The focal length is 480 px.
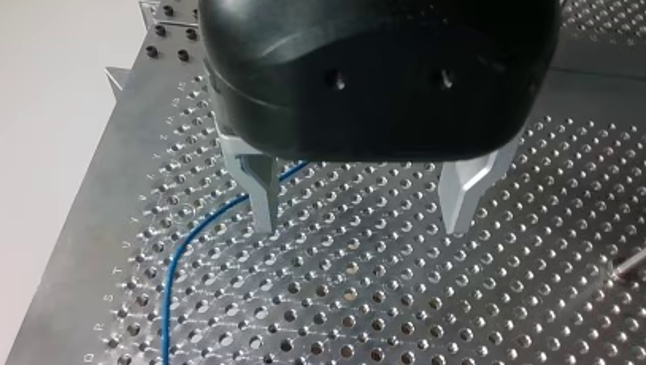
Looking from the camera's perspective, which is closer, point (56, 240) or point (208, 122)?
point (56, 240)

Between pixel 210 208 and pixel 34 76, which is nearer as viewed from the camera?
pixel 210 208

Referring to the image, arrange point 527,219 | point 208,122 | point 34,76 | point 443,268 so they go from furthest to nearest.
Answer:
point 34,76, point 208,122, point 527,219, point 443,268

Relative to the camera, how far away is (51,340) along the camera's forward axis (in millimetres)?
305

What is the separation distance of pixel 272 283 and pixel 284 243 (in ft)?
0.106

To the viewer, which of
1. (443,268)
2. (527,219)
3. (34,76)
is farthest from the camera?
(34,76)

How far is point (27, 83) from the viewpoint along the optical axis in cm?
44.0

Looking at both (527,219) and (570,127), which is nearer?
(527,219)

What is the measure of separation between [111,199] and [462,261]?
0.873 feet

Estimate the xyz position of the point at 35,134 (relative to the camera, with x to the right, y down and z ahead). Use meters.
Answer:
(-0.241, -0.041, 0.408)

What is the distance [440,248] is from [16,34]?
1.467 ft

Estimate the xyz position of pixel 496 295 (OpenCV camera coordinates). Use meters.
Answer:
(0.122, 0.080, 0.338)

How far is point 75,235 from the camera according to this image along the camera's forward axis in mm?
348

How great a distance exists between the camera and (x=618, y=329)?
0.330 m

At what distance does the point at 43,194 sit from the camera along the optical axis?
37.6 cm

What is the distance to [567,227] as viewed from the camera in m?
0.374

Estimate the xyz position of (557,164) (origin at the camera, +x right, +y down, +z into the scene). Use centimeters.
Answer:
(19.9, -1.5, 41.1)

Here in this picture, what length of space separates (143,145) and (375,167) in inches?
7.52

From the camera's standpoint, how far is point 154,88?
0.434 metres

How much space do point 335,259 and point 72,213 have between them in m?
0.198

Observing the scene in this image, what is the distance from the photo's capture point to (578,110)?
17.79 inches

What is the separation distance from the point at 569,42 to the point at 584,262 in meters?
0.262

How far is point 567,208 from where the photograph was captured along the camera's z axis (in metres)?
0.385
